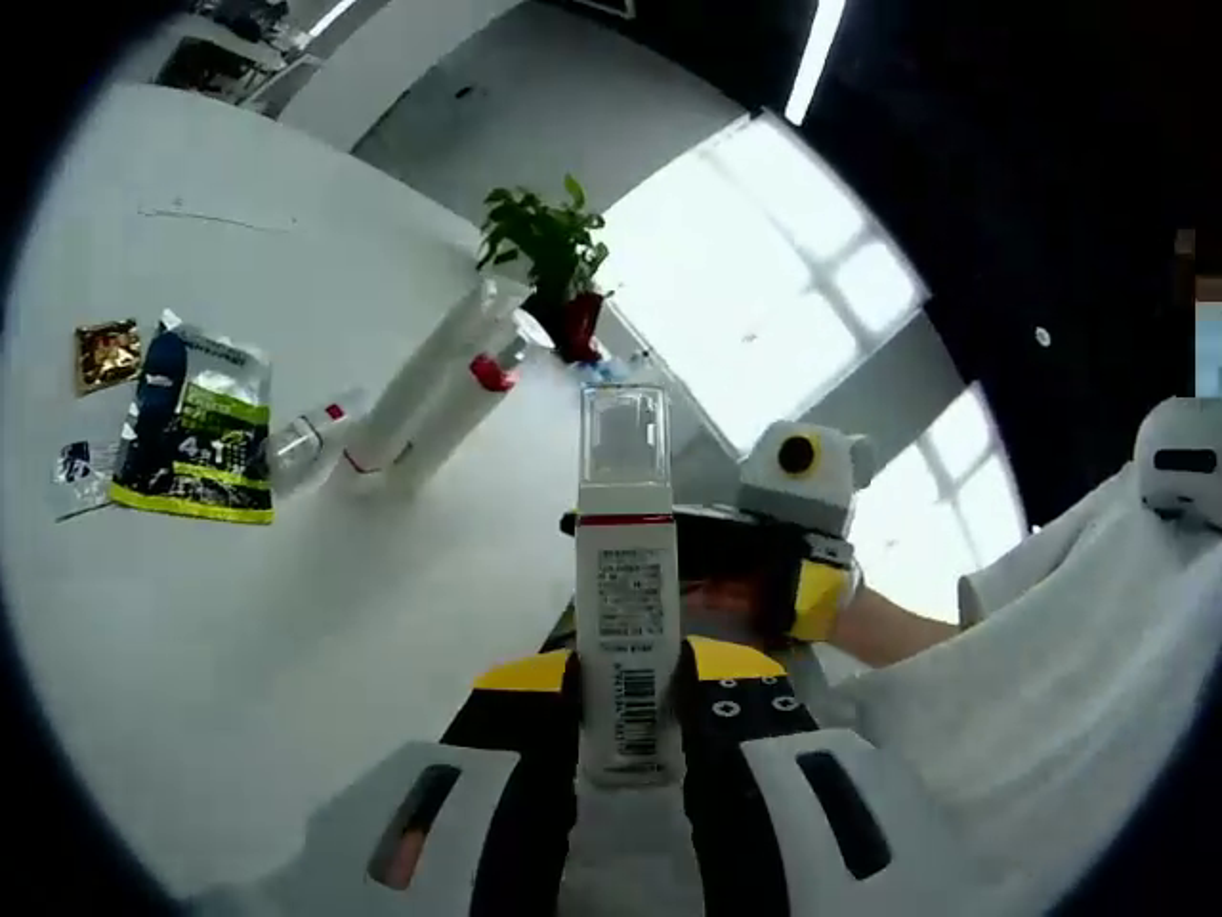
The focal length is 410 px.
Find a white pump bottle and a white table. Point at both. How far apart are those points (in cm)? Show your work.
White pump bottle: at (625, 593), depth ≈ 11.0 cm
White table: at (287, 612), depth ≈ 15.3 cm
Difference in the image plane ≈ 18.9 cm
Depth difference = 15.3 - 11.0 = 4.3 cm
Distance = sqrt(difference in the image plane^2 + depth difference^2) = sqrt(18.9^2 + 4.3^2) = 19.4 cm
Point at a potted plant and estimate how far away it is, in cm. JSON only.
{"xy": [550, 239], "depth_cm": 85.0}
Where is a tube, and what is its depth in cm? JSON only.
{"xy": [430, 373], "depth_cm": 20.6}
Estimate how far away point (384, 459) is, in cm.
23.9
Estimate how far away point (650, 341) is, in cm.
244.2
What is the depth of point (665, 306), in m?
2.38
